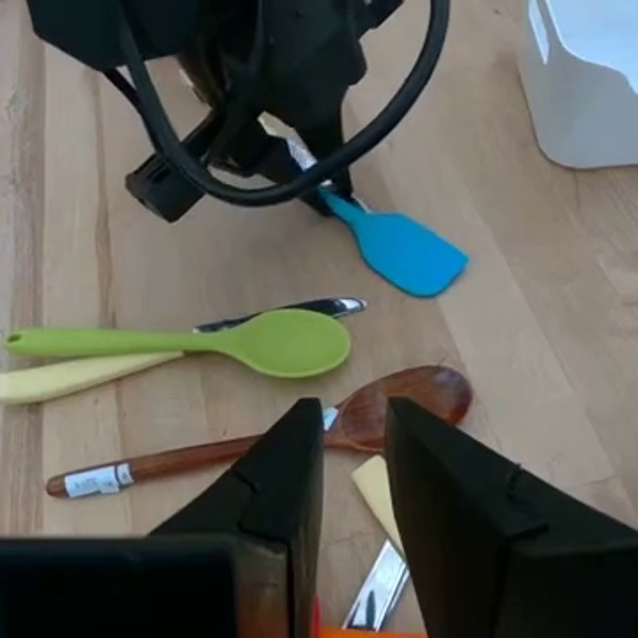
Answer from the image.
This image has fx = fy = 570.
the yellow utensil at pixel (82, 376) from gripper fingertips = 257 mm
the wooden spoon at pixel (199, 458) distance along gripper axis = 159 mm
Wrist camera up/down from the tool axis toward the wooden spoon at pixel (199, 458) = down
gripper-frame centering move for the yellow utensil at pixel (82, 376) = left: 133 mm / down: 89 mm
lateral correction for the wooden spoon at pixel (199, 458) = left
